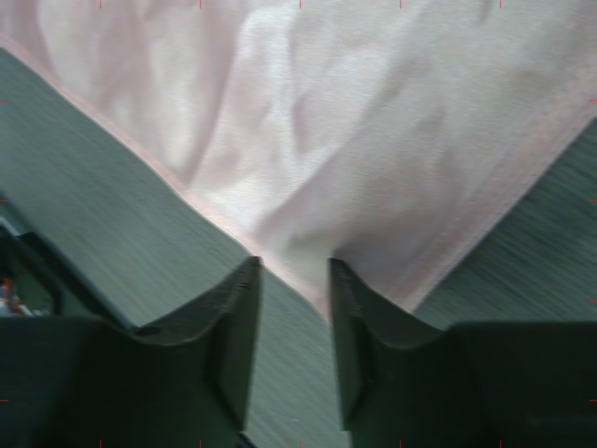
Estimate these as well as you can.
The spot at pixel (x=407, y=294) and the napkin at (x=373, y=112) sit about 6.8 centimetres from each other.
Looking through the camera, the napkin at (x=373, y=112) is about 12.0 centimetres away.
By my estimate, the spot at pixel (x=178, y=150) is 17.7 centimetres from the camera.
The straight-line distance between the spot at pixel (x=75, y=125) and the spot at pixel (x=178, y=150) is 9.5 centimetres.
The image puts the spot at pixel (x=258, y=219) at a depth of 16.5 centimetres.
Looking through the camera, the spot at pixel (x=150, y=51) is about 16.4 centimetres away.
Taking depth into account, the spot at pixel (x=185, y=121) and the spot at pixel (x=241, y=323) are 10.8 centimetres apart.
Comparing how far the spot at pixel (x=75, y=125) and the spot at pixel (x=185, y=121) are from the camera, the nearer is the spot at pixel (x=185, y=121).
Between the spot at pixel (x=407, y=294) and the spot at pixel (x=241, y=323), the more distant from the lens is the spot at pixel (x=407, y=294).
